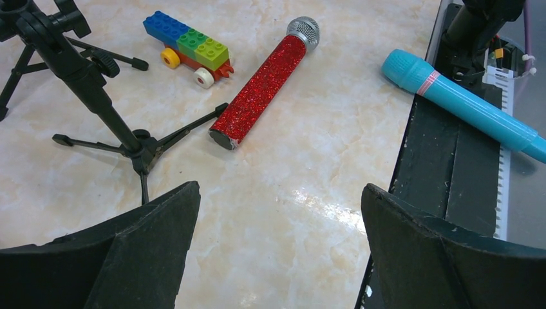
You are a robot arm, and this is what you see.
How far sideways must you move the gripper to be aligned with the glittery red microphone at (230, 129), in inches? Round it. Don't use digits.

Two inches left

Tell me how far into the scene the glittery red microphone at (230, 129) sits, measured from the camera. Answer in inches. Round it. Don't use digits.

Thirteen inches

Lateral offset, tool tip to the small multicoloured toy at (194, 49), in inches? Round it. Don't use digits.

Four inches left

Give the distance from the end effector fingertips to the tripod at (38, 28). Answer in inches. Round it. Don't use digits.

Seven inches

